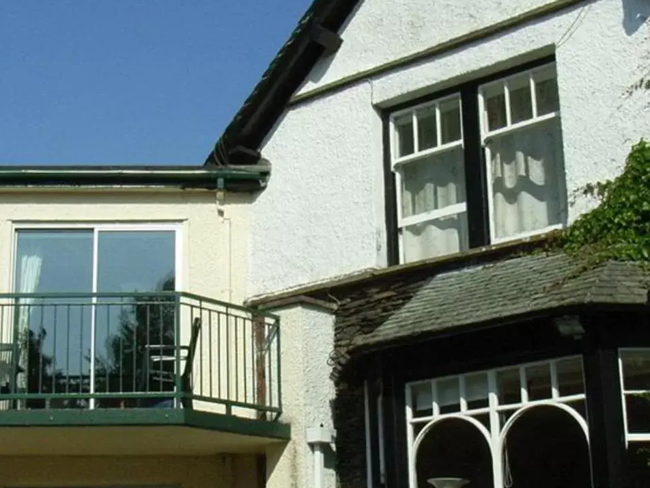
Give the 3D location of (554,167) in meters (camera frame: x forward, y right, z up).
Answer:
(13.22, 2.17, 0.72)

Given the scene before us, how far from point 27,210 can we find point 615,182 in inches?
269

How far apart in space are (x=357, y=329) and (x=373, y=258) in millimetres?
757

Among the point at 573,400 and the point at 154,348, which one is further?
the point at 154,348

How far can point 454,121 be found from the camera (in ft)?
46.3

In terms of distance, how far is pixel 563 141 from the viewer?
1297 centimetres

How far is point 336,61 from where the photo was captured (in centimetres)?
1502

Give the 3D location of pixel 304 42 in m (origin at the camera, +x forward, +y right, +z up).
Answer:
(15.09, -0.23, 2.21)

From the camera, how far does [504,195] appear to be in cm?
1353

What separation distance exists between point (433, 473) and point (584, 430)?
1.72m

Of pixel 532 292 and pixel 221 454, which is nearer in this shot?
pixel 532 292

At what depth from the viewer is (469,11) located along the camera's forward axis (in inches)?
549

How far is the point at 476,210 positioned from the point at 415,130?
1310 mm

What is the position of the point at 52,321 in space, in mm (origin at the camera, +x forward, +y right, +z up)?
(14257, -2873, -819)

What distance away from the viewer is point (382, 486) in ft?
42.9

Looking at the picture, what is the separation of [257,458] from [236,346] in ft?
4.31

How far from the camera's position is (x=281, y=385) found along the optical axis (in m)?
14.1

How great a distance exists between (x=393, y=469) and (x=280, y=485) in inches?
59.7

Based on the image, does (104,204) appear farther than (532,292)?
Yes

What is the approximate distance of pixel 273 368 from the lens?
14.1 metres

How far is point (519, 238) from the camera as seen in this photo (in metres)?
13.1
